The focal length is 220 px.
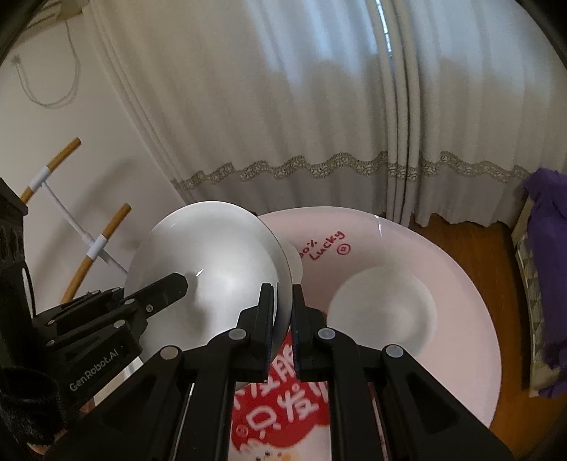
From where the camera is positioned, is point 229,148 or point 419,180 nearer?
point 419,180

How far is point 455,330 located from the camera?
195 mm

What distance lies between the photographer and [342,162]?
3.145ft

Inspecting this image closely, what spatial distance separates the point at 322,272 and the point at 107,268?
133.7 cm

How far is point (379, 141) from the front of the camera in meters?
0.818

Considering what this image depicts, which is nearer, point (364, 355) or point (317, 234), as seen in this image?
point (364, 355)

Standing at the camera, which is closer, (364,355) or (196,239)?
(364,355)

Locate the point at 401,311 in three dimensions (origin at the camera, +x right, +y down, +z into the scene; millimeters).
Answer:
(127, 86, 201)

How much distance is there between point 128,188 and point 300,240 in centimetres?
132.5

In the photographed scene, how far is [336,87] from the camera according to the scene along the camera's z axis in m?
0.701

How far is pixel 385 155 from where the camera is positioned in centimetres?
86.6

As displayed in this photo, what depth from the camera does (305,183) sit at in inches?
43.11

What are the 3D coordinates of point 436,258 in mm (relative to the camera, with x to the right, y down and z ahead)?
(231, 41, 274)

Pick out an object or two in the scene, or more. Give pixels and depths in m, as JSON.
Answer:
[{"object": "table", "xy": [455, 285], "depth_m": 0.235}]

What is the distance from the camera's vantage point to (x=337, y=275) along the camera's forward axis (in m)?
0.307

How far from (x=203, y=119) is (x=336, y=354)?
1.132 metres

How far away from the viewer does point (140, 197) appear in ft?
4.101

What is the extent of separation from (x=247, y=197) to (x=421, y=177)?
3.096 feet
